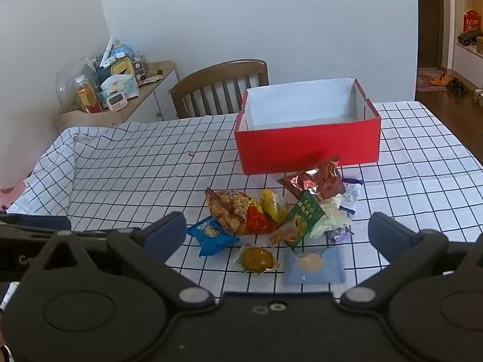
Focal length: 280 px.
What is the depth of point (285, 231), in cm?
41.4
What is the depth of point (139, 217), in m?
0.517
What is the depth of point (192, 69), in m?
1.417
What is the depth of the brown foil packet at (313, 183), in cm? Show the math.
Physical size ≈ 5.3 cm
Edge pixels: (308, 169), (321, 200)
Apparent size = √((321 − 308)² + (200 − 169)²) = 34 px
Distance from the camera = focal length × physical size ÷ apparent size = 280 × 5.3 ÷ 34 = 43.6 cm
